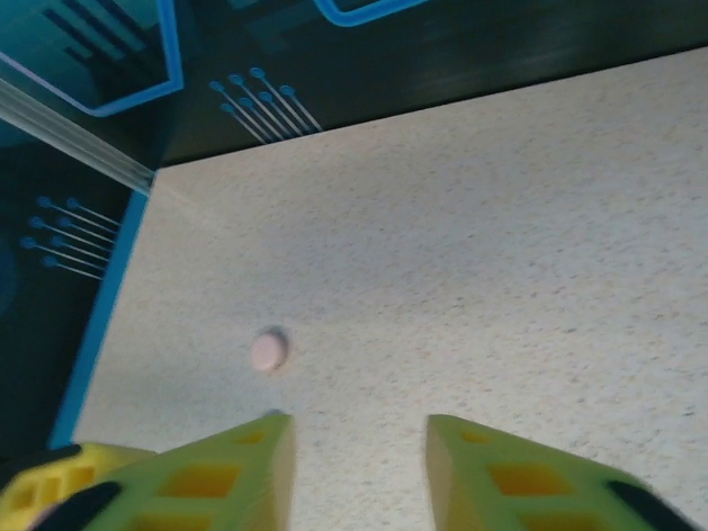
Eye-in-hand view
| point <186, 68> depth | 58 centimetres |
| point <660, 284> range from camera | 37 centimetres |
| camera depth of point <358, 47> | 50 centimetres |
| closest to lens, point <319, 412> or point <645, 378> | Point <645, 378> |
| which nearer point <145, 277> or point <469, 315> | Point <469, 315> |
